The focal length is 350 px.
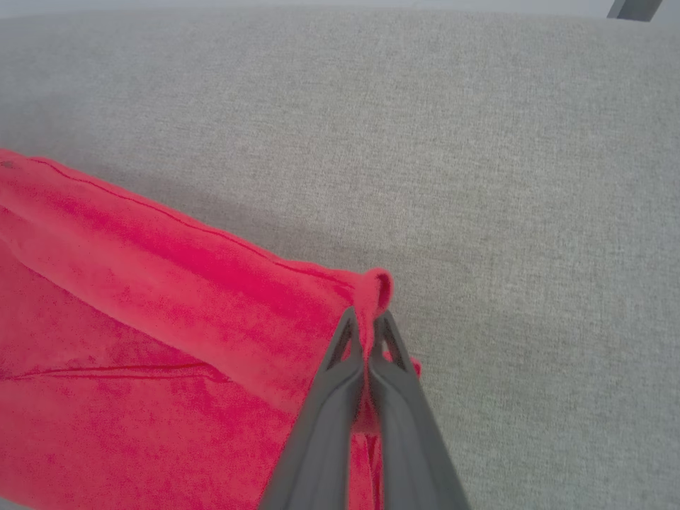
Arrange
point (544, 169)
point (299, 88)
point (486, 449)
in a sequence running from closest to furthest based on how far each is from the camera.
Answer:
point (486, 449) < point (544, 169) < point (299, 88)

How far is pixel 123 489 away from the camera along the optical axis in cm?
17.9

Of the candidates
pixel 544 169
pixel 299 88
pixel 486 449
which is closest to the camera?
pixel 486 449

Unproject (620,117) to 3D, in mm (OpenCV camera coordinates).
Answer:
(179, -89, 215)

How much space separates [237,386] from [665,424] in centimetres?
21.5

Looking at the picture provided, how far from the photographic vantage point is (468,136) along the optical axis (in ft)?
0.736

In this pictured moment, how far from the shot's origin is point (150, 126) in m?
0.277

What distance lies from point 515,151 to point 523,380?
0.451ft

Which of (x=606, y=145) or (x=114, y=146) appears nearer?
(x=606, y=145)

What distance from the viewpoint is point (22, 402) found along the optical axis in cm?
20.5

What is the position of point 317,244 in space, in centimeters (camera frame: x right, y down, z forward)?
(-1.3, -0.6, 21.2)

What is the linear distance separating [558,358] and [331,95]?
22.1 centimetres

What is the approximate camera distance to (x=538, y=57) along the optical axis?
248mm

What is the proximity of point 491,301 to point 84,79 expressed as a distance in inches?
14.84

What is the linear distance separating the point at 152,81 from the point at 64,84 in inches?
3.72

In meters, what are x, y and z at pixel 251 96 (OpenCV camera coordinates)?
(-0.065, -0.116, 0.270)

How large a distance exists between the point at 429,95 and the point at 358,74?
5.6 centimetres

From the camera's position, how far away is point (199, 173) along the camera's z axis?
0.249 meters

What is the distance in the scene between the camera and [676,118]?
0.689 feet

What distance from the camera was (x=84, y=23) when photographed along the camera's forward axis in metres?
0.373

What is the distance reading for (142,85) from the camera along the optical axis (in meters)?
0.301

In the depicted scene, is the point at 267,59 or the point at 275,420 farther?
the point at 267,59
